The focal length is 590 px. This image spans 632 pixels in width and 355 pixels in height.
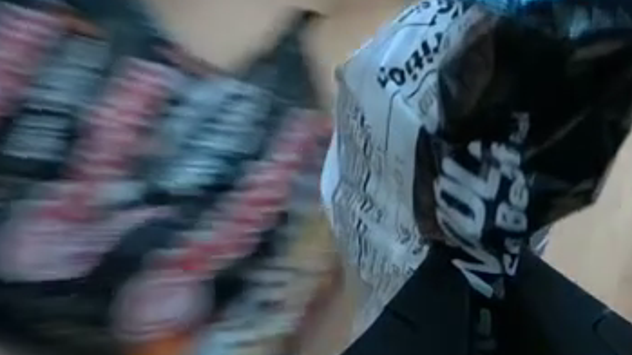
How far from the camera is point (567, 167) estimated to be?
77mm

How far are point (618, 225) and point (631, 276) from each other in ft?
0.095

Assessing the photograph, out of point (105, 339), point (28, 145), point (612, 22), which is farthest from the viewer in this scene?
point (28, 145)

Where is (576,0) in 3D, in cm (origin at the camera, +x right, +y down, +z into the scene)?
(3.3, -2.2, 6.9)

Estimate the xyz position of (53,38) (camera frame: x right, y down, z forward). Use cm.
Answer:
(-10.3, -5.5, 25.4)

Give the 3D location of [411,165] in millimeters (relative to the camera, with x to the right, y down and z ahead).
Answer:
(15, -2, 91)

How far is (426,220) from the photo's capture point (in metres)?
0.092

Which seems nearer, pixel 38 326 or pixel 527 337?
pixel 527 337

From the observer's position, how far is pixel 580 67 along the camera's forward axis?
2.72 inches

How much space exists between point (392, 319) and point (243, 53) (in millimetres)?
299

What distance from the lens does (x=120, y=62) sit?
0.247 m

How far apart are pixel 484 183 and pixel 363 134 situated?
2.9 cm

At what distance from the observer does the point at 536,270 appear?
84mm

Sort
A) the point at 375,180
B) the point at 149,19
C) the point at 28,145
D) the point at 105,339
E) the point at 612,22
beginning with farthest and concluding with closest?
the point at 149,19
the point at 28,145
the point at 105,339
the point at 375,180
the point at 612,22

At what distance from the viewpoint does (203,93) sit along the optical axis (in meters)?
0.244

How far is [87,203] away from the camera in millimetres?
228

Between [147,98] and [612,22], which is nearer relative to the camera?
[612,22]

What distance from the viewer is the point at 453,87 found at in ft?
0.256

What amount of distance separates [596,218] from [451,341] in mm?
281

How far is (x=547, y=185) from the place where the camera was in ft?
0.254

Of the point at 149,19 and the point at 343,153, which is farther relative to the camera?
the point at 149,19

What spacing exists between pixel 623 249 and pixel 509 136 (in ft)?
0.892
